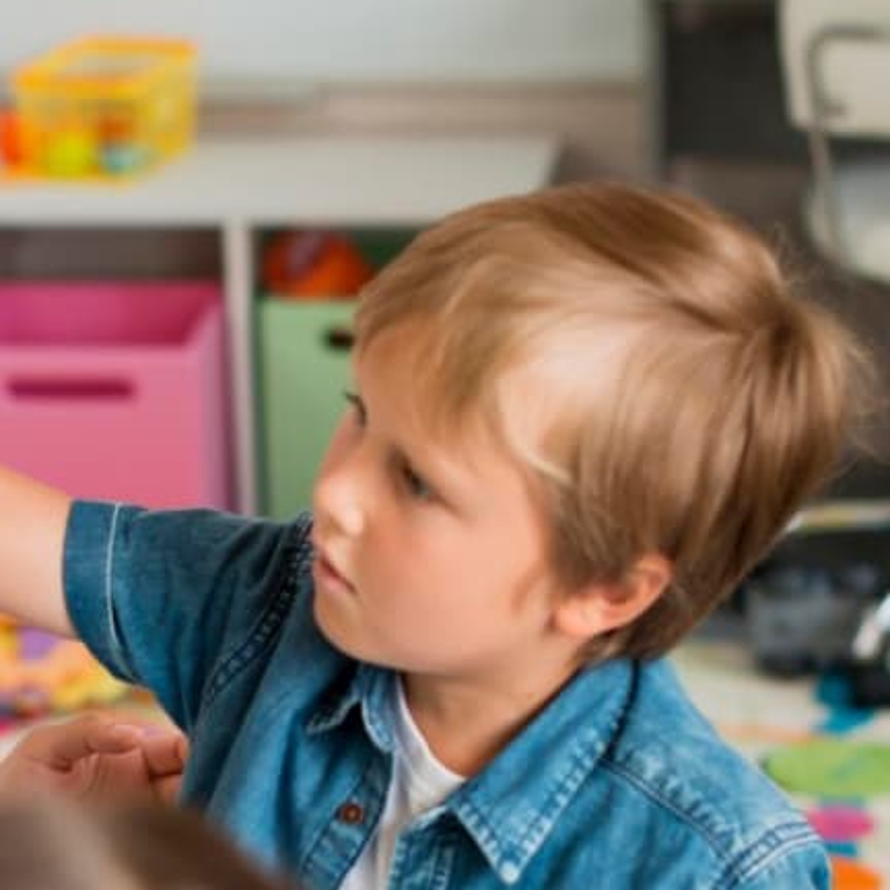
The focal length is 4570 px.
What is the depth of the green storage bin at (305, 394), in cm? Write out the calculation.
Edge pixels: (304, 300), (294, 518)
True span: about 20.3 cm
Span in the image = sqrt((304 - 294)^2 + (518 - 300)^2) = 218 px
Depth = focal length * true span / span in the image = 4570 * 20.3 / 218 = 425.6 cm
